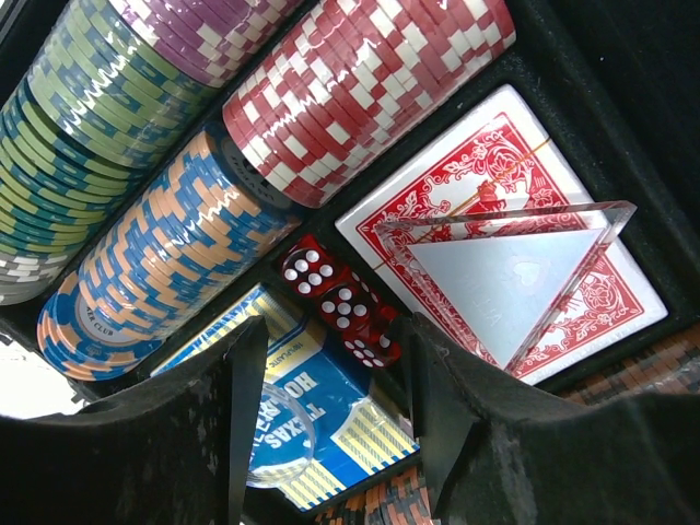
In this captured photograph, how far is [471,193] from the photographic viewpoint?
0.13 metres

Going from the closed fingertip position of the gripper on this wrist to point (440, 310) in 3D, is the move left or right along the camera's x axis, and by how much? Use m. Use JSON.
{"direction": "right", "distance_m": 0.034}

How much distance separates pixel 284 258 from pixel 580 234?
0.296 feet

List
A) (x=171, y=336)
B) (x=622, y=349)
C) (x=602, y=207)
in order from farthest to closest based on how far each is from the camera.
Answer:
(x=171, y=336) → (x=622, y=349) → (x=602, y=207)

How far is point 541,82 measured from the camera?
112mm

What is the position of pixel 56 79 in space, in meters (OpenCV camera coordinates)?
(-0.075, -0.047, 0.107)

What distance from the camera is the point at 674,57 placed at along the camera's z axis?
94 mm

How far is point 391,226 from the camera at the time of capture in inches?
5.23

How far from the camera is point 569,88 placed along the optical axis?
10.1 cm

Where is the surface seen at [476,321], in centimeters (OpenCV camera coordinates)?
(3.9, 1.8, 13.7)

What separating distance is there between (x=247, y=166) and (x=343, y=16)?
0.144ft

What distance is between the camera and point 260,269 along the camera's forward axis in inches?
5.75

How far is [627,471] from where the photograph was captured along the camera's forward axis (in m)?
0.03

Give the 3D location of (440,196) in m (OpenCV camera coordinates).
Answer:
(0.026, -0.021, 0.129)

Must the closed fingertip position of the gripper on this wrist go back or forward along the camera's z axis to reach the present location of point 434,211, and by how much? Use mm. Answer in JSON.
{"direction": "back", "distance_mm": 18}

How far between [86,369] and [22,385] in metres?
0.10

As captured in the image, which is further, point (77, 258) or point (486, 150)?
point (77, 258)

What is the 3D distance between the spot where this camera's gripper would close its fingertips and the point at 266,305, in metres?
0.03

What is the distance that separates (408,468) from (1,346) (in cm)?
20.5

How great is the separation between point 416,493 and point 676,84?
0.16m

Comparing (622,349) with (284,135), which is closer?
(284,135)

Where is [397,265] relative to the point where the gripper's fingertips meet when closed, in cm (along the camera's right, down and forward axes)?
(2.0, -2.0, -1.0)

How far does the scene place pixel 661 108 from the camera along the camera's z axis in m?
0.10

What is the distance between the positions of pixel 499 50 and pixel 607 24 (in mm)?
23

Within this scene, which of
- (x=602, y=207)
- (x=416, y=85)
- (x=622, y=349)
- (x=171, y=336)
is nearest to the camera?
(x=416, y=85)

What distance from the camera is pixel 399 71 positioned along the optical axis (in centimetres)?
9.7
